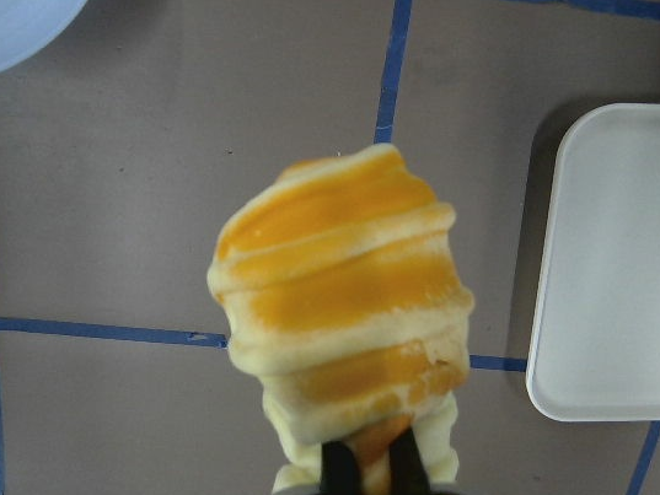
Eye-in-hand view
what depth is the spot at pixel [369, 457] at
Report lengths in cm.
~13.9cm
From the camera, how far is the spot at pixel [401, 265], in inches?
~5.7in
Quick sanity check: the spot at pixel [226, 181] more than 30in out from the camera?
No
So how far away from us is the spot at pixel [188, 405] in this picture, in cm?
~39.5cm
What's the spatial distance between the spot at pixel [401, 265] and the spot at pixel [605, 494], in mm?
~400mm
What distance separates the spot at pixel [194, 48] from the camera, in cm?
~32.6cm
